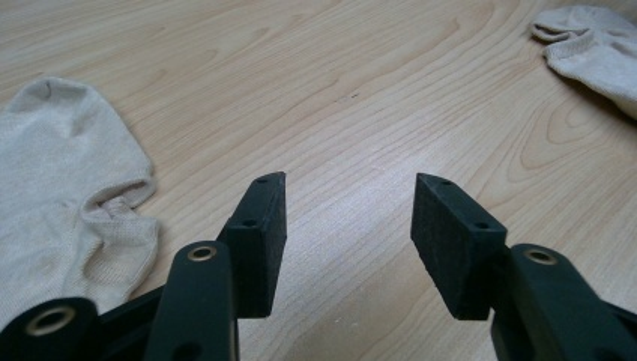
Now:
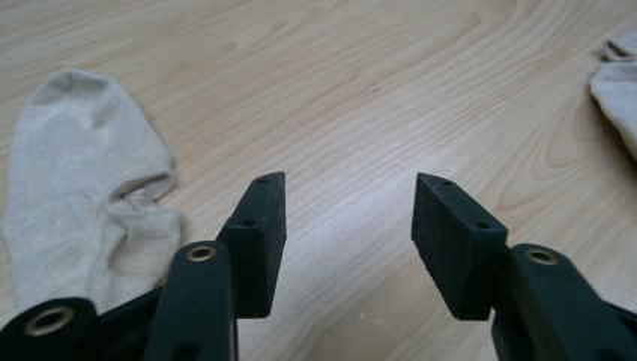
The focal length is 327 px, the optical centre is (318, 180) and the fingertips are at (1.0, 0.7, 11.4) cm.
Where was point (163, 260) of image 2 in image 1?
[138, 268]
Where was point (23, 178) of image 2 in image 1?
out of view
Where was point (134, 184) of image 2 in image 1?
[112, 191]
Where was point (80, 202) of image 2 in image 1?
[56, 210]
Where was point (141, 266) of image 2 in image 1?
[117, 274]
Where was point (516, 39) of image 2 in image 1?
[493, 44]
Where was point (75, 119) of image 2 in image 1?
[54, 127]
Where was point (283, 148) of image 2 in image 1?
[263, 153]
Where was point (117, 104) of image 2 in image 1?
[97, 112]
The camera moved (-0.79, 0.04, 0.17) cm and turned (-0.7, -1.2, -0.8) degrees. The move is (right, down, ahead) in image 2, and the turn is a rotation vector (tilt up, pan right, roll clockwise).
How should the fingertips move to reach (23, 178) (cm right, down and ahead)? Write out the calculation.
Same point in image 1: out of view, so can't triangulate
Estimated depth: about 17.9 cm
Right of the camera: about -16.3 cm
Down from the camera: about -0.1 cm
Offset = (right, down, depth) - fingertips = (-16.3, -0.1, 17.9) - (1.0, 0.7, 11.4) = (-17.3, -0.8, 6.5) cm
Between the fingers? no
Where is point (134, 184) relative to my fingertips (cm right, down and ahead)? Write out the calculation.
Same point in image 1: (112, 191)
Lens distortion: small
Corrected for the turn = (112, 191) rotated by (0.7, 1.2, 0.8) degrees = (121, 184)
Disparity in x = 121 - 134 = -13 px
Pixels from centre = 121 - 318 = -197 px
Depth = (focal length * move right - pixels from centre * move ahead) / disparity = (327 * (-0.79) - (-197) * 0.17) / (-13) = (-258.33 - (-33.49)) / (-13) = -224.84 / (-13) = 17.3 cm
Right of the camera = (x - centre x) * depth / focal length = (134 - 318) * 17.3 / 327 = -9.7 cm
Down from the camera = (y - centre y) * depth / focal length = (184 - 180) * 17.3 / 327 = 0.2 cm
Offset = (right, down, depth) - fingertips = (-9.7, 0.2, 17.3) - (1.0, 0.7, 11.4) = (-10.7, -0.5, 5.9) cm
Between the fingers? no
